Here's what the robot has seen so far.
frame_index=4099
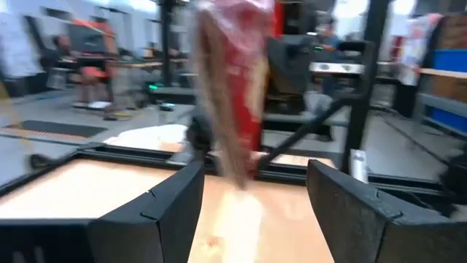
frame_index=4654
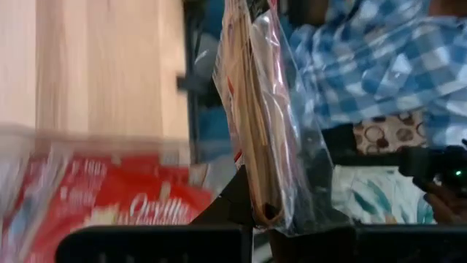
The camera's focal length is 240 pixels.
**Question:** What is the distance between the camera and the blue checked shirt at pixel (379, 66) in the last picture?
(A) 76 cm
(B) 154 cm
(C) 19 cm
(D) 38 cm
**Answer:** A

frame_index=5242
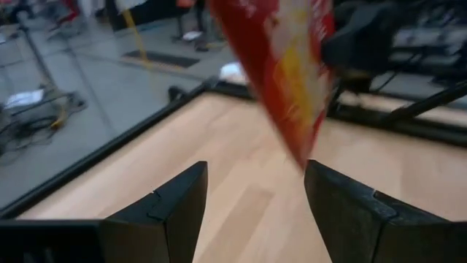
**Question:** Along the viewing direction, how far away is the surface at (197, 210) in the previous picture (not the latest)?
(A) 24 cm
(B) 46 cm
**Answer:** A

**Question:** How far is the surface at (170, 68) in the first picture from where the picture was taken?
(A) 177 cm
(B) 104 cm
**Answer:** B

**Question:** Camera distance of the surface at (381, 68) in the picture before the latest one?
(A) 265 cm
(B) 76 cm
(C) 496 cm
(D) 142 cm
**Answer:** B

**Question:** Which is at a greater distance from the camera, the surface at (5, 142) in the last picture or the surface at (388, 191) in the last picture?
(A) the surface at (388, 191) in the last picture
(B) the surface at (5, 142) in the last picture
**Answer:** B

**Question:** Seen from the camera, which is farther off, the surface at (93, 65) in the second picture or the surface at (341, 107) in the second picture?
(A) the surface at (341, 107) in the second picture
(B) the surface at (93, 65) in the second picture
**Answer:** A

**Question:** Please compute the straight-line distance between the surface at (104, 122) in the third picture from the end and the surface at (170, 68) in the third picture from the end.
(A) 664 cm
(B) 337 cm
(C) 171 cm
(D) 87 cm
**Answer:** B

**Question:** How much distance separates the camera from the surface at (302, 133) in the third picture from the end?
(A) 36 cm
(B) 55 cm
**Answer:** B

